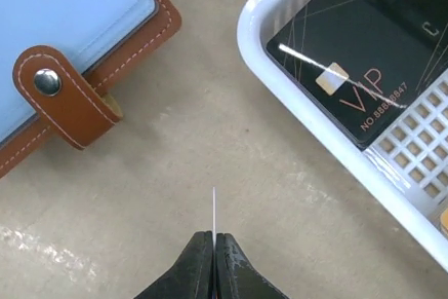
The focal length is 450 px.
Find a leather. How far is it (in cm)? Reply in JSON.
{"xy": [81, 113], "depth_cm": 15.8}
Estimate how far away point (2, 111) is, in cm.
16.5
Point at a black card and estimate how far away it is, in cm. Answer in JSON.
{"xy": [410, 2], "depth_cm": 17.3}
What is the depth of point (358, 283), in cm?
20.5
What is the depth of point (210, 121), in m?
0.211
